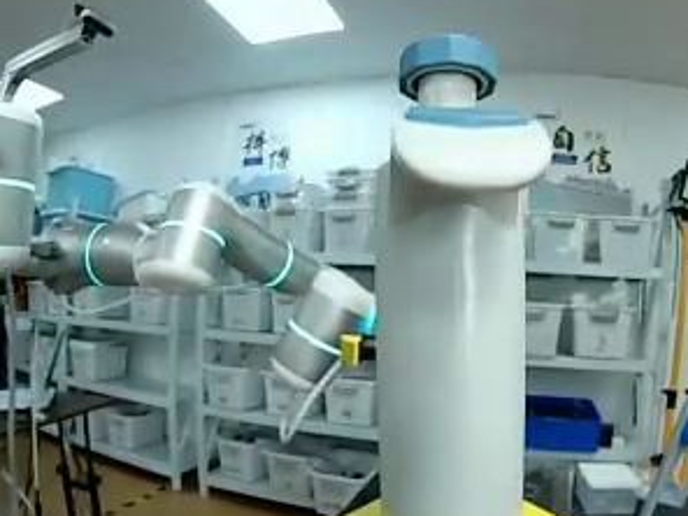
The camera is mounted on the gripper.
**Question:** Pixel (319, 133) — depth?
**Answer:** 10 ft

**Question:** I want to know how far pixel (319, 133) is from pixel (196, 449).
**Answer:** 7 ft

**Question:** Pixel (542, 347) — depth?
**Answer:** 6 ft

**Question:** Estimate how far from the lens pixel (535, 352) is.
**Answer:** 6 ft

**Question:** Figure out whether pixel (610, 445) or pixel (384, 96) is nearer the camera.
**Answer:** Pixel (610, 445)

